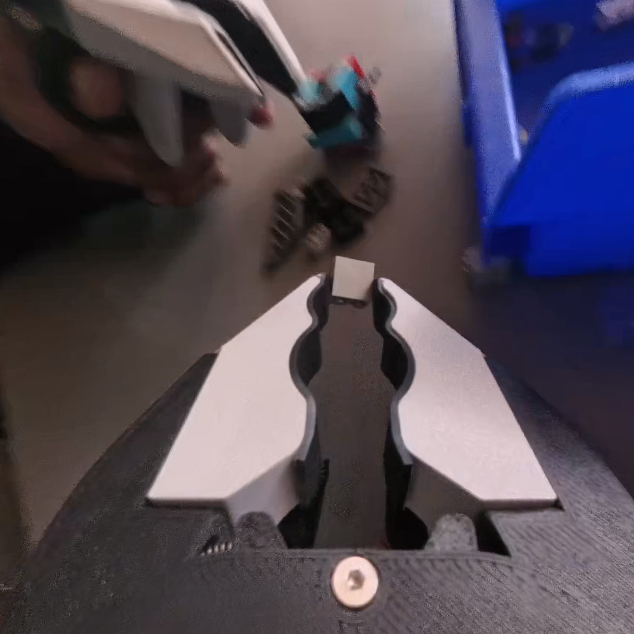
For the spot at (562, 43) versus the spot at (564, 461), closer to the camera is the spot at (564, 461).
Checking the spot at (364, 350) against the spot at (156, 106), the one with less depth is the spot at (156, 106).
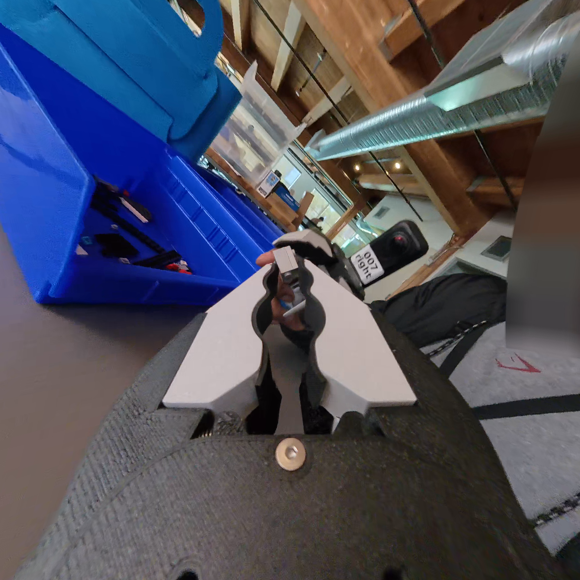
For the spot at (188, 35) versus the spot at (332, 409), closer to the camera is the spot at (332, 409).
Checking the spot at (376, 285) against the spot at (452, 182), the one with less depth is the spot at (452, 182).
